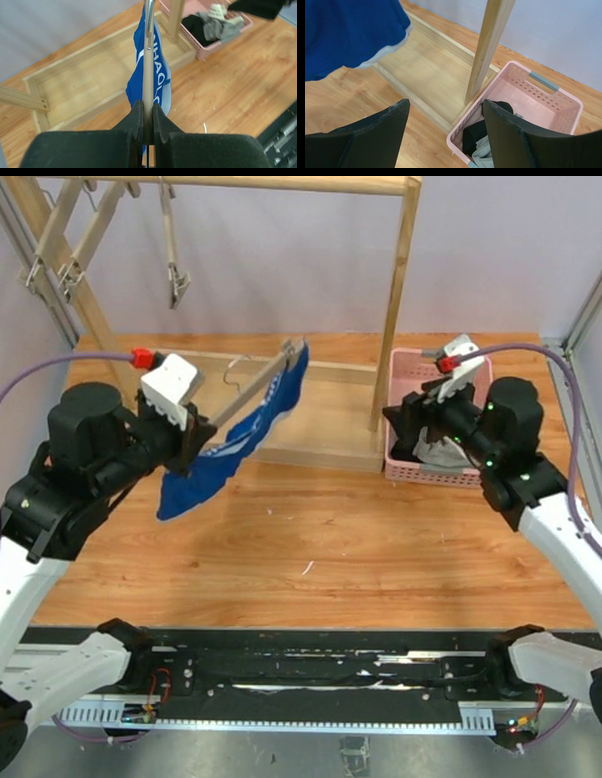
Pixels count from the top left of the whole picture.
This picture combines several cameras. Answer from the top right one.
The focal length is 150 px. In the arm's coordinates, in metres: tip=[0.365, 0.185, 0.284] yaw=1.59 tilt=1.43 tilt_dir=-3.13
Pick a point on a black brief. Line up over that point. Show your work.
Black brief: pixel (476, 131)
Spot straight below the gripper: (442, 148)
Gap right in the picture ≈ 0.078 m
Gap up in the picture ≈ 0.029 m
Picture right, in the arm's axes = (cos(yaw), sin(yaw)) = (cos(1.59), sin(1.59)) = (-0.019, 1.000)
Picture up, in the arm's axes = (-sin(yaw), cos(yaw)) = (-1.000, -0.019)
Move = gap right × picture right + gap up × picture up = 0.078 × (-0.019, 1.000) + 0.029 × (-1.000, -0.019) = (-0.030, 0.077) m
Goal = tip + move = (0.365, 0.185) + (-0.030, 0.077) = (0.335, 0.262) m
Distance to move = √((-0.030)² + 0.077²) = 0.083 m
Lined up before the move (within 0.02 m)? 0.083 ≥ 0.02, so no
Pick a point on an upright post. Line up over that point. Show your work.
Upright post: pixel (483, 56)
Spot straight below the gripper: (442, 148)
Gap right in the picture ≈ 0.054 m
Gap up in the picture ≈ 0.086 m
Picture right, in the arm's axes = (cos(yaw), sin(yaw)) = (cos(1.59), sin(1.59)) = (-0.019, 1.000)
Picture up, in the arm's axes = (-sin(yaw), cos(yaw)) = (-1.000, -0.019)
Move = gap right × picture right + gap up × picture up = 0.054 × (-0.019, 1.000) + 0.086 × (-1.000, -0.019) = (-0.087, 0.052) m
Goal = tip + move = (0.365, 0.185) + (-0.087, 0.052) = (0.278, 0.237) m
Distance to move = √((-0.087)² + 0.052²) = 0.101 m
Lined up before the move (within 0.02 m)? 0.101 ≥ 0.02, so no
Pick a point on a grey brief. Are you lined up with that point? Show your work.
Grey brief: pixel (481, 152)
Spot straight below the gripper: (442, 148)
Gap right in the picture ≈ 0.075 m
Gap up in the picture ≈ -0.021 m
Picture right, in the arm's axes = (cos(yaw), sin(yaw)) = (cos(1.59), sin(1.59)) = (-0.019, 1.000)
Picture up, in the arm's axes = (-sin(yaw), cos(yaw)) = (-1.000, -0.019)
Move = gap right × picture right + gap up × picture up = 0.075 × (-0.019, 1.000) + (-0.021) × (-1.000, -0.019) = (0.020, 0.075) m
Goal = tip + move = (0.365, 0.185) + (0.020, 0.075) = (0.385, 0.260) m
Distance to move = √(0.020² + 0.075²) = 0.078 m
Lined up (within 0.02 m)? 0.078 ≥ 0.02, so no
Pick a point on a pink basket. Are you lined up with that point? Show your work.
Pink basket: pixel (522, 95)
Spot straight below the gripper: (442, 148)
Gap right in the picture ≈ 0.239 m
Gap up in the picture ≈ 0.153 m
Picture right, in the arm's axes = (cos(yaw), sin(yaw)) = (cos(1.59), sin(1.59)) = (-0.019, 1.000)
Picture up, in the arm's axes = (-sin(yaw), cos(yaw)) = (-1.000, -0.019)
Move = gap right × picture right + gap up × picture up = 0.239 × (-0.019, 1.000) + 0.153 × (-1.000, -0.019) = (-0.158, 0.236) m
Goal = tip + move = (0.365, 0.185) + (-0.158, 0.236) = (0.207, 0.421) m
Distance to move = √((-0.158)² + 0.236²) = 0.284 m
Lined up (within 0.02 m)? 0.284 ≥ 0.02, so no
